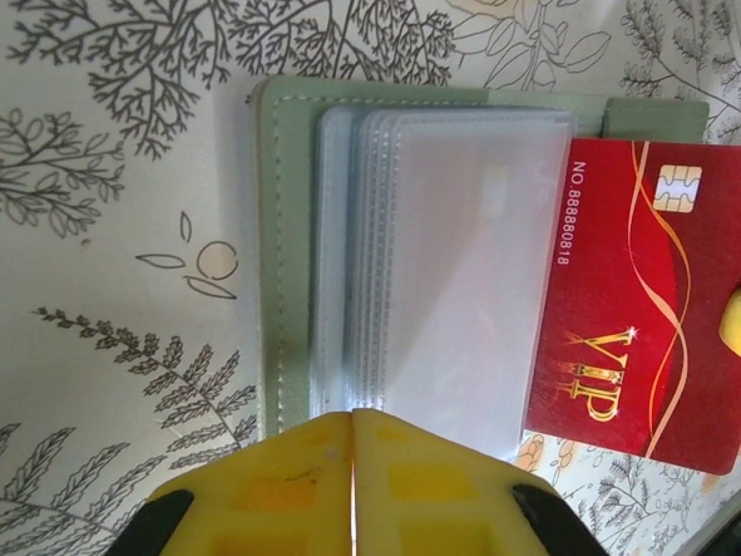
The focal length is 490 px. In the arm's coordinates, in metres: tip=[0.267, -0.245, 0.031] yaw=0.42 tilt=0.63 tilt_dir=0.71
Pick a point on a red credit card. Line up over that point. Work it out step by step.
Red credit card: pixel (628, 305)
Spot straight below the gripper: (309, 396)
Gap right in the image ≈ 0.076 m
Gap up in the image ≈ 0.012 m
Image right, in the arm's axes = (cos(yaw), sin(yaw)) = (cos(0.42), sin(0.42)) = (0.913, 0.408)
Image up, in the arm's axes = (-sin(yaw), cos(yaw)) = (-0.408, 0.913)
Move = gap right × image right + gap up × image up = 0.076 × (0.913, 0.408) + 0.012 × (-0.408, 0.913) = (0.064, 0.042) m
Goal = tip + move = (0.267, -0.245) + (0.064, 0.042) = (0.331, -0.203) m
Length of the move = √(0.064² + 0.042²) = 0.077 m
Lined up already (within 0.02 m)? 0.077 ≥ 0.02, so no
